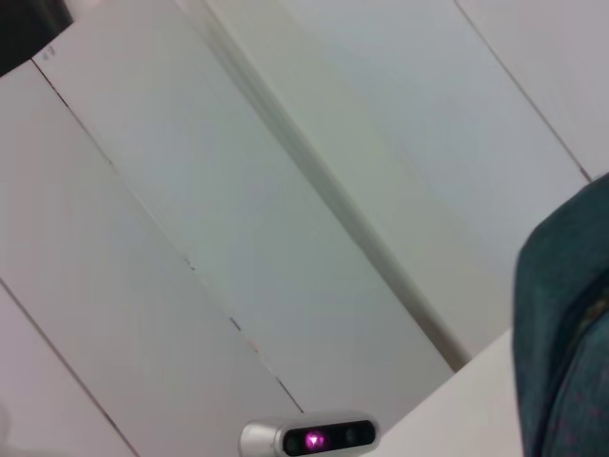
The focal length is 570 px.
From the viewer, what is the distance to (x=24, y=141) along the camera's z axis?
1.330 metres

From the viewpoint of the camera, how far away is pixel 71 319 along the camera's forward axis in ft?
4.341

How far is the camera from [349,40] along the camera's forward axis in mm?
803

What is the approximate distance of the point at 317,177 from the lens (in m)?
1.258

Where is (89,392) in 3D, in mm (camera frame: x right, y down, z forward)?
(-504, 370, 1327)

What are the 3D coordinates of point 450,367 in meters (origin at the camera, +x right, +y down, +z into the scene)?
(0.304, 0.297, 1.259)

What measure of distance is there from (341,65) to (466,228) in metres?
0.311

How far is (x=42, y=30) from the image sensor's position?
2.896m

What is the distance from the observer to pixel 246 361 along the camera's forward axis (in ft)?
4.331

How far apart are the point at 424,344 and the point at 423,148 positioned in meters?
0.576

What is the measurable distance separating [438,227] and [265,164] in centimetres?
47.7

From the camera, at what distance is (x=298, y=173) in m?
1.278

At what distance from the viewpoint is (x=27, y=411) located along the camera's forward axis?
1.320m

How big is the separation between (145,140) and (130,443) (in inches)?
27.18

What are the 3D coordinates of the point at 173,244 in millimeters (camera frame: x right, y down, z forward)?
(-313, 31, 1316)

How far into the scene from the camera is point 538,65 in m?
0.552

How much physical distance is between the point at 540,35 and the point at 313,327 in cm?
88.3

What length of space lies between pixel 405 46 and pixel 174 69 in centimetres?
74.0
